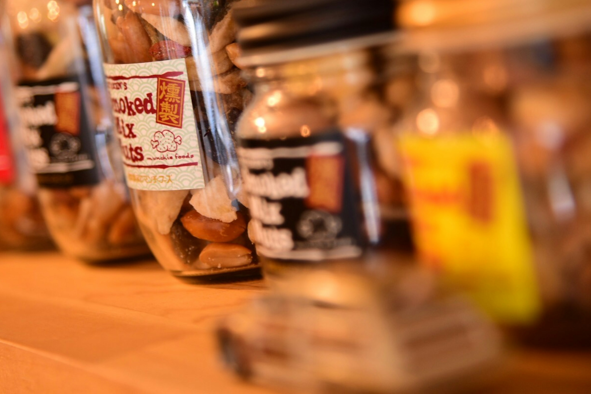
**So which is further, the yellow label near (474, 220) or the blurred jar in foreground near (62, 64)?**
the blurred jar in foreground

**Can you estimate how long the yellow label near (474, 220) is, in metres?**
0.053 metres

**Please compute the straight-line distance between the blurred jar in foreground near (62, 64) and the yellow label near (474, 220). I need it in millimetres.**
225 millimetres

